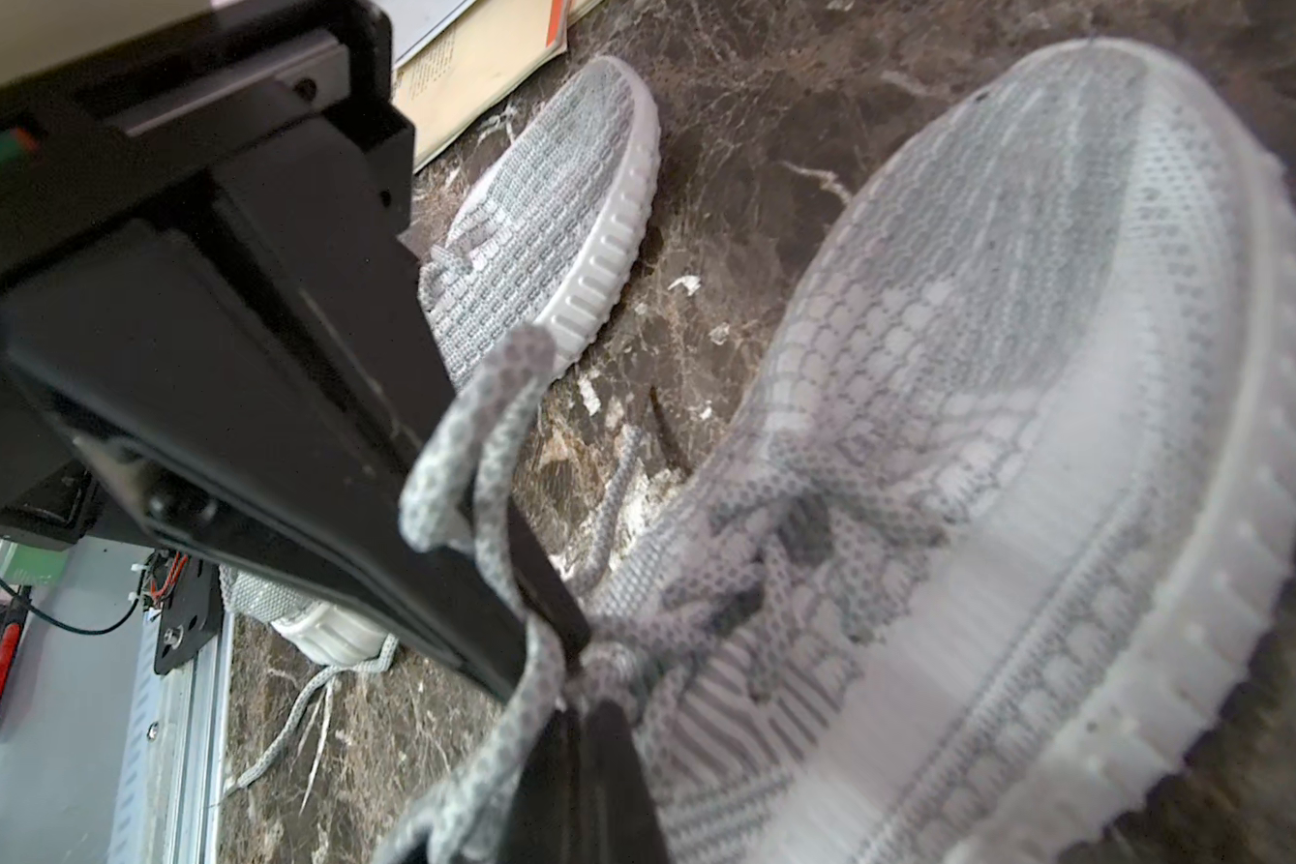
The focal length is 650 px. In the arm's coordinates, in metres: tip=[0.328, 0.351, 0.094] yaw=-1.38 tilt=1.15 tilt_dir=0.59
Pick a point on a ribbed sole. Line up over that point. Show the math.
Ribbed sole: pixel (1127, 742)
Going straight down, the gripper lands at: (698, 757)
Offset right in the picture ≈ 0.061 m
Offset up in the picture ≈ 0.001 m
Picture right, in the arm's axes = (cos(yaw), sin(yaw)) = (cos(-1.38), sin(-1.38)) = (0.190, -0.982)
Picture up, in the arm's axes = (-sin(yaw), cos(yaw)) = (0.982, 0.190)
Move = offset right × picture right + offset up × picture up = 0.061 × (0.190, -0.982) + 0.001 × (0.982, 0.190) = (0.013, -0.060) m
New position = tip + move = (0.328, 0.351) + (0.013, -0.060) = (0.341, 0.291) m
Length of the move = √(0.013² + (-0.060)²) = 0.061 m
Lined up to begin with (within 0.02 m)? 0.061 ≥ 0.02, so no
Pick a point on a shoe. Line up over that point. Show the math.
Shoe: pixel (532, 258)
Going straight down, the gripper lands at: (698, 757)
Offset right in the picture ≈ -0.056 m
Offset up in the picture ≈ 0.145 m
Picture right, in the arm's axes = (cos(yaw), sin(yaw)) = (cos(-1.38), sin(-1.38)) = (0.190, -0.982)
Picture up, in the arm's axes = (-sin(yaw), cos(yaw)) = (0.982, 0.190)
Move = offset right × picture right + offset up × picture up = -0.056 × (0.190, -0.982) + 0.145 × (0.982, 0.190) = (0.132, 0.083) m
New position = tip + move = (0.328, 0.351) + (0.132, 0.083) = (0.460, 0.434) m
Length of the move = √(0.132² + 0.083²) = 0.156 m
Lined up to begin with (within 0.02 m)? 0.156 ≥ 0.02, so no
